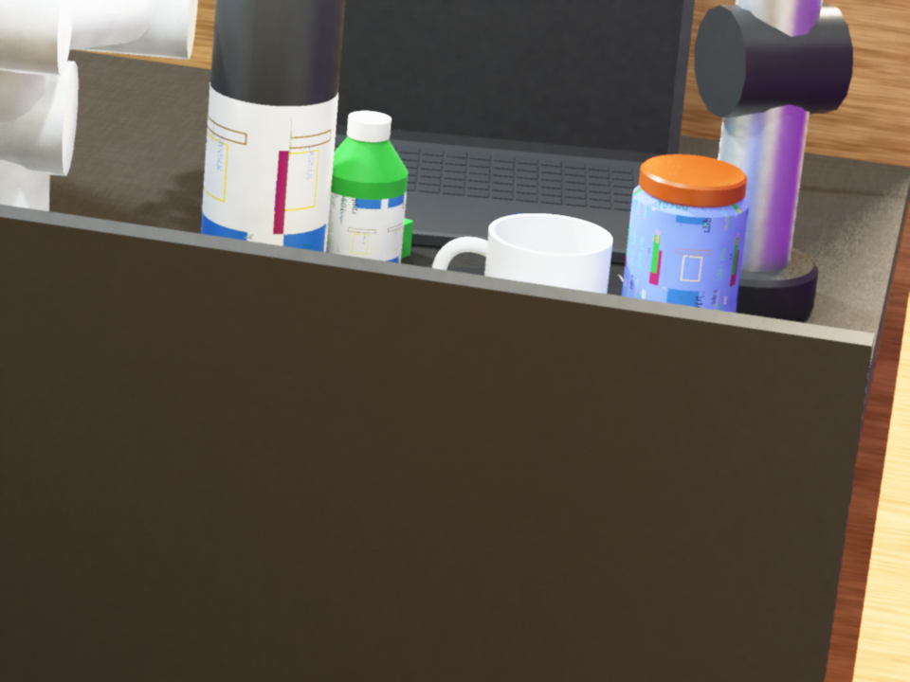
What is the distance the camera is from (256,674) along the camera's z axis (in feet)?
5.987

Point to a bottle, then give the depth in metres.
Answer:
(367,192), 2.262 metres

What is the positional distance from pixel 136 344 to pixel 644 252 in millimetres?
504

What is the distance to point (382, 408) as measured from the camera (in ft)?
5.756

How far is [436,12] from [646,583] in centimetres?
92.2

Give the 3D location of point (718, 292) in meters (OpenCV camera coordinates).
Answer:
(0.178, -0.033, 2.172)

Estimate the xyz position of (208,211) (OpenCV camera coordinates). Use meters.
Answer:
(-0.171, -0.089, 2.229)

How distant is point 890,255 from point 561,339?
2.673 feet

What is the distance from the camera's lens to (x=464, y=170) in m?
2.549

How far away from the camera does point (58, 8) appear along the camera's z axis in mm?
1996

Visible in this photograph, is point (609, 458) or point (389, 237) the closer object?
point (609, 458)

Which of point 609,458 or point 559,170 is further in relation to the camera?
point 559,170

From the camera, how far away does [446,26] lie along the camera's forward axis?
2.587 metres

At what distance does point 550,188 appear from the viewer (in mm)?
2526

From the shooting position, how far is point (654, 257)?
7.097 feet

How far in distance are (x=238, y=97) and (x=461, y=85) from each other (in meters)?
0.445

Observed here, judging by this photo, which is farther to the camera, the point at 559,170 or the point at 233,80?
the point at 559,170

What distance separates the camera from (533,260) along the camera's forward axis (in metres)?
2.162
